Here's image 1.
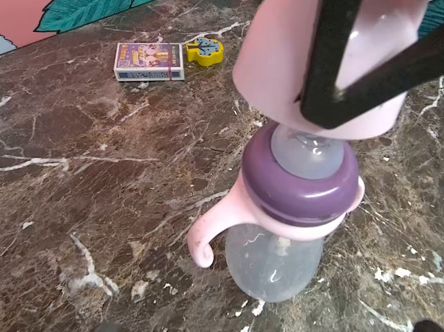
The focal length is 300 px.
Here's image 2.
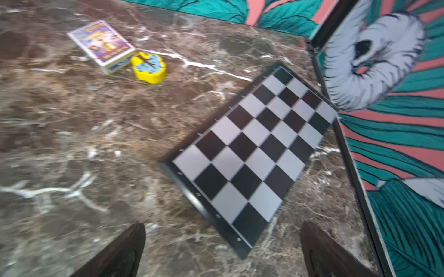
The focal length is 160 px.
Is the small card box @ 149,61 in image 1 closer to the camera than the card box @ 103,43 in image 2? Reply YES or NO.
NO
